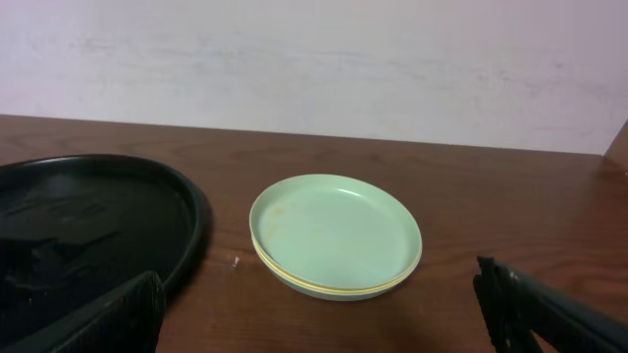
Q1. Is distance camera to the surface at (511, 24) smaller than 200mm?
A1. nope

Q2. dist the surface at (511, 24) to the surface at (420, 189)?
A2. approx. 32.1cm

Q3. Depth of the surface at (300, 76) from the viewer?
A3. approx. 56.7cm

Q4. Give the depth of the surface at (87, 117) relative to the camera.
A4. approx. 61.6cm

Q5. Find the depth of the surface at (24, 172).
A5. approx. 41.4cm

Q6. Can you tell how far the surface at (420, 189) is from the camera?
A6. approx. 47.3cm

